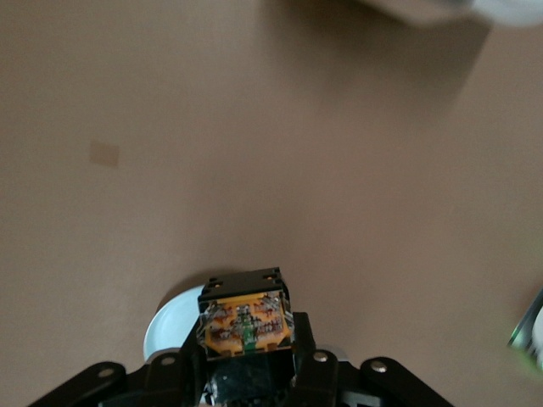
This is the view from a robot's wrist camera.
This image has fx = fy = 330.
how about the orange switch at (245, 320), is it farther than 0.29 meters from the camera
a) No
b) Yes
a)
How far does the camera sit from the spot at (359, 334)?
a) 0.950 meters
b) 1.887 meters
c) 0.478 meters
c)
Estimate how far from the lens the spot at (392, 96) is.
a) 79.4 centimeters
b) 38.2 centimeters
b)
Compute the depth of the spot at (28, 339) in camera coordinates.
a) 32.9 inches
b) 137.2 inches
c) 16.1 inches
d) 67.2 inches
c)
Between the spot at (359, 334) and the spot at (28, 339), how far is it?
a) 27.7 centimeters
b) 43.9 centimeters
b)
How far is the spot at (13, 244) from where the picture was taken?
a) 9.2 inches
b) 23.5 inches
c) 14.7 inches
c)
